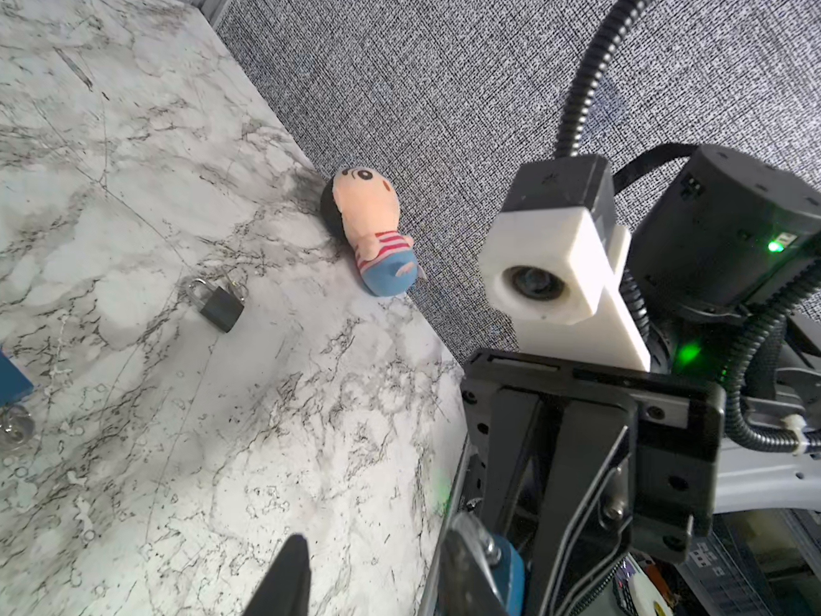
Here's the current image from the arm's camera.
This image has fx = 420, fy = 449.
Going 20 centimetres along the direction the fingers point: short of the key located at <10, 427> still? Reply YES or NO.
NO
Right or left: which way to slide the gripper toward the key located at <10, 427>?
Should be left.
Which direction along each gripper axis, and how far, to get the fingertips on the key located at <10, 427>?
It's 19.0 centimetres to the left, 6.0 centimetres down and 11.4 centimetres forward in the gripper's frame.
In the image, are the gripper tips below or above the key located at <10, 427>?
The gripper tips appear below the key located at <10, 427> in the image.
